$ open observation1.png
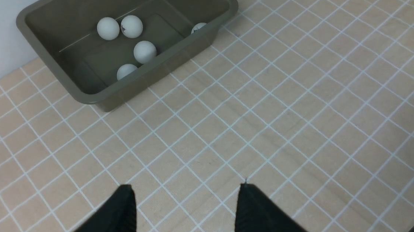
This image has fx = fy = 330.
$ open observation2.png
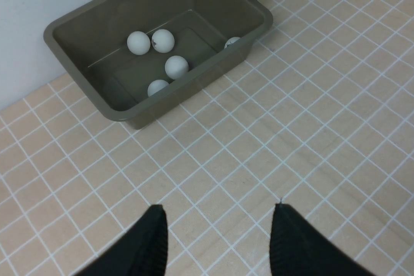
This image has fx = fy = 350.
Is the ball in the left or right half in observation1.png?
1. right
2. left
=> 2.
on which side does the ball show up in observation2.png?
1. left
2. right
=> 1.
